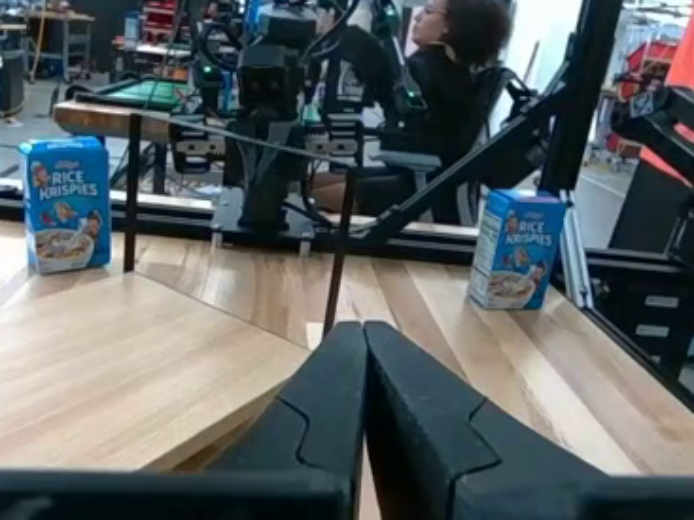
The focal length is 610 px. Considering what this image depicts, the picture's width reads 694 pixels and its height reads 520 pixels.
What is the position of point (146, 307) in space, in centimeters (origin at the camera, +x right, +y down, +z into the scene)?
(-15.3, 3.6, 45.8)

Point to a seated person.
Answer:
[456,82]

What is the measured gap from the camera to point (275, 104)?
22.56 inches

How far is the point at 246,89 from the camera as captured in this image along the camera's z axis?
0.567 m

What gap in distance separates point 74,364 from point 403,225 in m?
0.471

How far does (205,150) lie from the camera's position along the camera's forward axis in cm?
59.4

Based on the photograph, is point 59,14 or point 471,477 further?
point 59,14

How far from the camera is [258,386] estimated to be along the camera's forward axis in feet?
1.255

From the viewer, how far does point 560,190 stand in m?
0.763

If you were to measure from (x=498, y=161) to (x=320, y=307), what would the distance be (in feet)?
1.061

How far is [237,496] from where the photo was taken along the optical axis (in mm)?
35

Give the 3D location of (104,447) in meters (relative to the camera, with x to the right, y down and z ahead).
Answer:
(-0.124, 0.096, 0.308)

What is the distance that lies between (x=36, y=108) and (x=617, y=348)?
18.282 ft

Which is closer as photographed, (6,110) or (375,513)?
(375,513)

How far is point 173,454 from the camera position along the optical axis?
31.6cm

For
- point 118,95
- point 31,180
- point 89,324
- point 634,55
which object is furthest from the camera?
point 634,55

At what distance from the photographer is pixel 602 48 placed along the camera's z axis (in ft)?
2.336

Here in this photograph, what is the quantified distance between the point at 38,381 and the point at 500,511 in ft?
1.178
